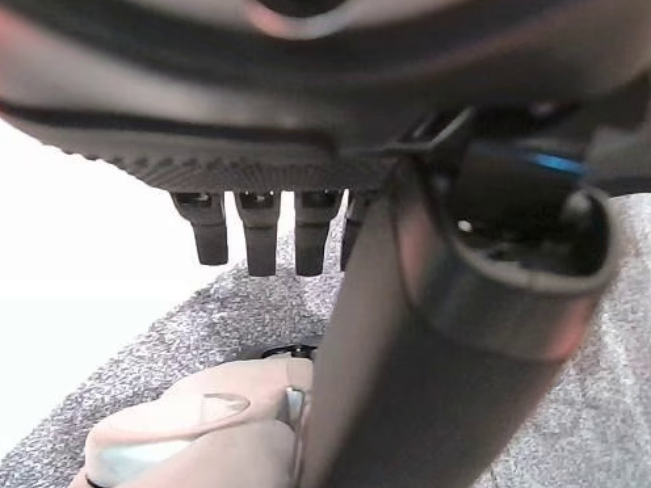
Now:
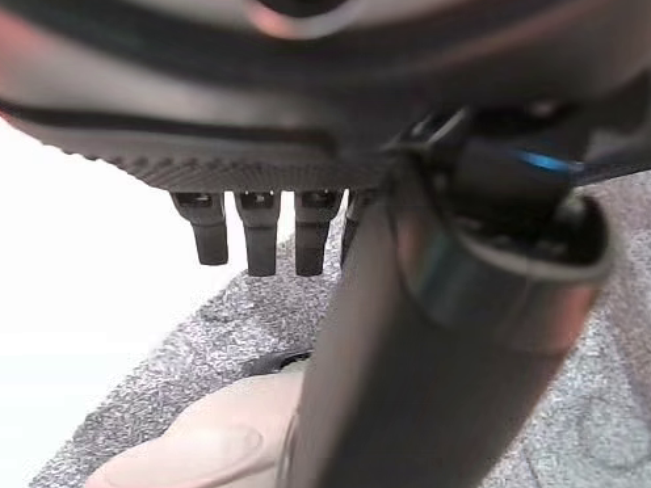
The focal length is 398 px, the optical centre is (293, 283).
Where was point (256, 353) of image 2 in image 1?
[239, 345]
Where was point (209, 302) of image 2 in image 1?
[197, 294]
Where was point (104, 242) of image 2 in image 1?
[98, 228]
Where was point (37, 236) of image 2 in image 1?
[31, 218]
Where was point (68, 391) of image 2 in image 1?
[50, 371]
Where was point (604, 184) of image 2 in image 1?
hidden
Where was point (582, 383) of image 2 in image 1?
hidden
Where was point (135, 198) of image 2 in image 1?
[132, 189]
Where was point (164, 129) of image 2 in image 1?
on the gripper
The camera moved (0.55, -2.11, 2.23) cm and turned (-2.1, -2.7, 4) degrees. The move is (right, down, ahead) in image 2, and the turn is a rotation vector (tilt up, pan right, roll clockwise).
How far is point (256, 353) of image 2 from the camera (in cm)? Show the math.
In image 1: (239, 345)
Lens distortion: small
Corrected for the turn = (239, 345) rotated by (2.1, 2.7, -4) degrees = (262, 333)
Disparity in y = 333 - 353 = -20 px
Pixels from centre = 333 - 283 = 50 px
Depth = (focal length * move down - pixels from centre * move ahead) / disparity = (398 * (-2.11) - 50 * 2.23) / (-20) = (-839.78 - 111.5) / (-20) = -951.28 / (-20) = 47.6 cm
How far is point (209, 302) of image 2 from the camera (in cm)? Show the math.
In image 1: (197, 294)
Lens distortion: small
Corrected for the turn = (197, 294) rotated by (2.1, 2.7, -4) degrees = (217, 285)
Disparity in y = 285 - 302 = -17 px
Pixels from centre = 285 - 283 = 2 px
Depth = (focal length * move down - pixels from centre * move ahead) / disparity = (398 * (-2.11) - 2 * 2.23) / (-17) = (-839.78 - 4.46) / (-17) = -844.24 / (-17) = 49.7 cm
